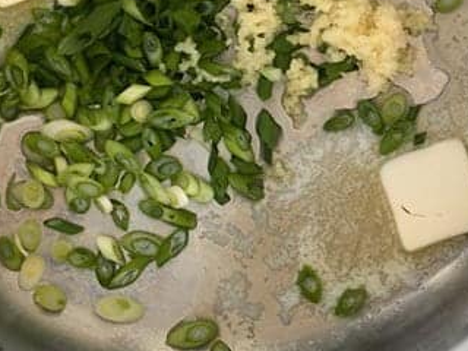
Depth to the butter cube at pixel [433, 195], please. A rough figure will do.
0.45 m
